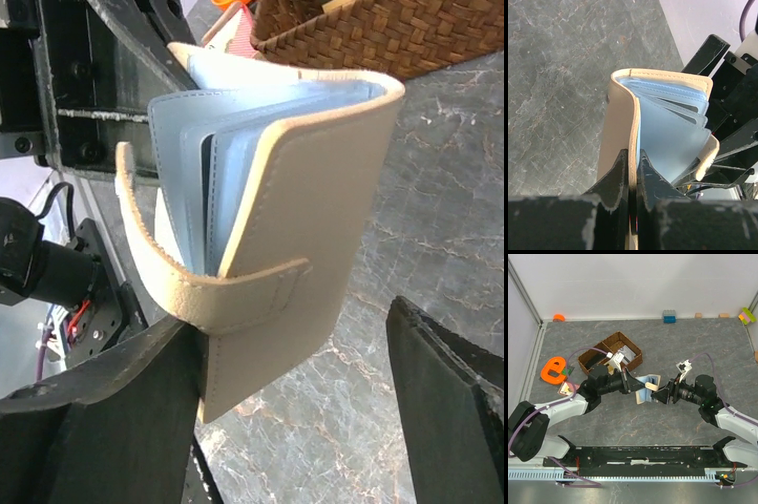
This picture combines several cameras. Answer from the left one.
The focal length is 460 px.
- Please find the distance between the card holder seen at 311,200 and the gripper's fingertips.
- That's about 1.8in.
